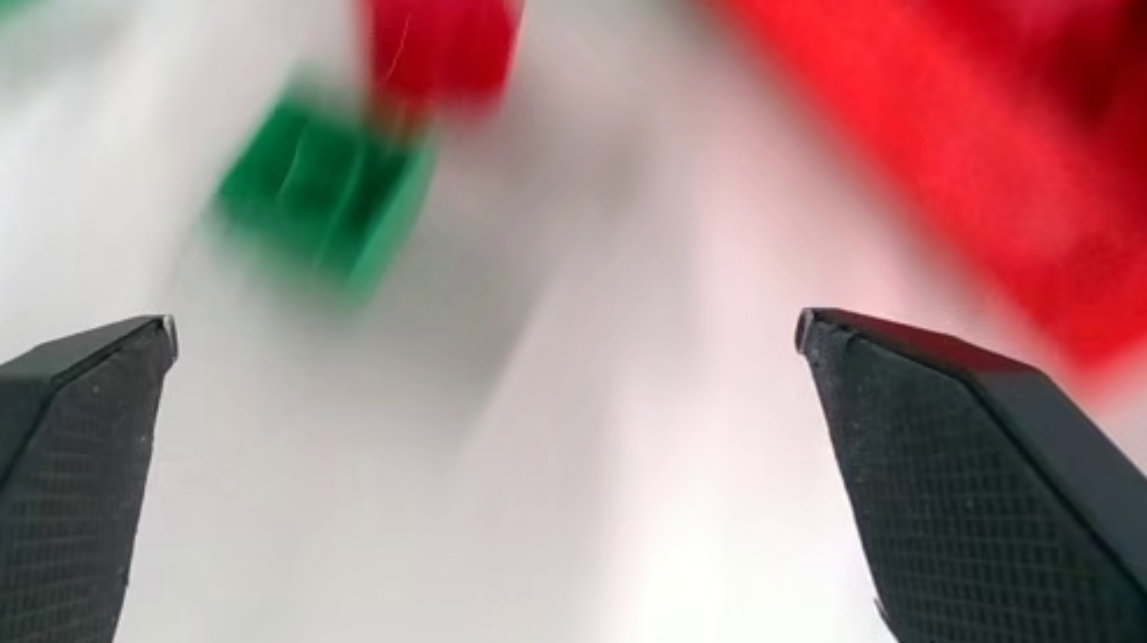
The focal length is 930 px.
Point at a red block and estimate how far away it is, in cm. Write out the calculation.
Pixel: (439, 10)
Edges: (365, 37), (516, 26)
Apparent size = sqrt((516 - 365)**2 + (37 - 26)**2) = 151 px
Real size ~ 3.0 cm
Depth = focal length * real size / apparent size = 930 * 3.0 / 151 = 18.5 cm
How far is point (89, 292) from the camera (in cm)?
18.2
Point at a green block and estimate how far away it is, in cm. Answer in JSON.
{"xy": [329, 192], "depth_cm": 16.7}
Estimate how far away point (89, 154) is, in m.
0.195
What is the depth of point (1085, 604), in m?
0.061
